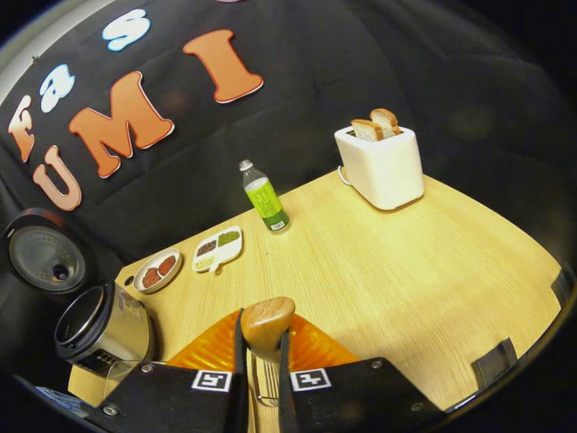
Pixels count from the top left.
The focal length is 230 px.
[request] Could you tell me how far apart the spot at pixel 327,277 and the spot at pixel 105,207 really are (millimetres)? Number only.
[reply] 873
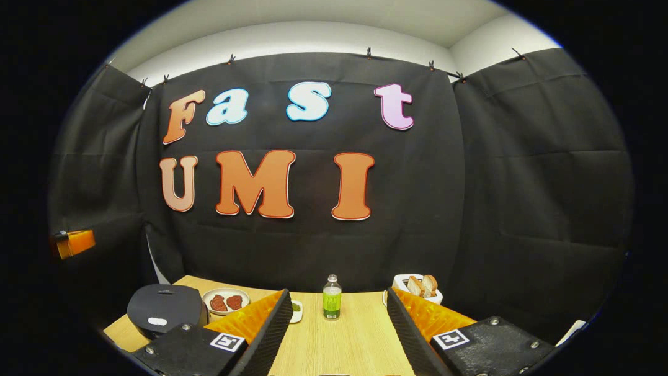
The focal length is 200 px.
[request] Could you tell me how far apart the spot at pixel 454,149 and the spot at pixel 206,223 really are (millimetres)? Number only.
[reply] 1286
